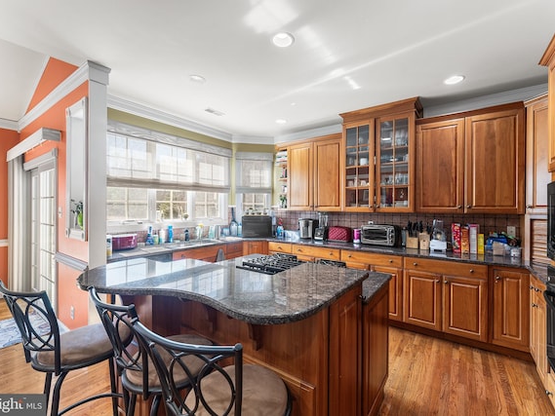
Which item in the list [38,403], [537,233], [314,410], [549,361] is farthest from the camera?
[537,233]

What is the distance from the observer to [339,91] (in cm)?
295

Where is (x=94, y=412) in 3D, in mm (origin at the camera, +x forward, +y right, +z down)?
(1903, -1266, 1423)

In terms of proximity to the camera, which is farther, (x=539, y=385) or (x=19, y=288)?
(x=19, y=288)

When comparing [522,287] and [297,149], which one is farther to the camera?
[297,149]

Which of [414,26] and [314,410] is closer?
[314,410]

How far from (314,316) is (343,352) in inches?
13.2

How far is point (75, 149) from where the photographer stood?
2.82 m

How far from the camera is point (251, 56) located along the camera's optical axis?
2.31 metres

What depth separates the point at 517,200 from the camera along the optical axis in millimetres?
2565

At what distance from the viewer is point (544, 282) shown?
1.86 metres

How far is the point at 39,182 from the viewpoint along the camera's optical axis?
395 cm

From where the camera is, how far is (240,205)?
487cm

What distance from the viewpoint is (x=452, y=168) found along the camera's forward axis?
292 cm

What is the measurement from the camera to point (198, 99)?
3.33 m

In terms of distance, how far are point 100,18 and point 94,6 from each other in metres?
0.12

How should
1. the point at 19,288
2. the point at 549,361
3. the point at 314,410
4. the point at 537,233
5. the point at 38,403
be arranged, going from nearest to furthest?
the point at 314,410, the point at 549,361, the point at 38,403, the point at 537,233, the point at 19,288

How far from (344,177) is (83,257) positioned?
10.4ft

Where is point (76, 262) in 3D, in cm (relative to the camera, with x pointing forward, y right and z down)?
(272, -198, 54)

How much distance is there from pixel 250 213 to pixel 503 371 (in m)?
3.84

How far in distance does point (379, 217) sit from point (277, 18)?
9.18 feet

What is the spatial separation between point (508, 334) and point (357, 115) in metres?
2.95

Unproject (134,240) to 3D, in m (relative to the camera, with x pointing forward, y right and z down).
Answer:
(3.41, -1.78, 0.40)
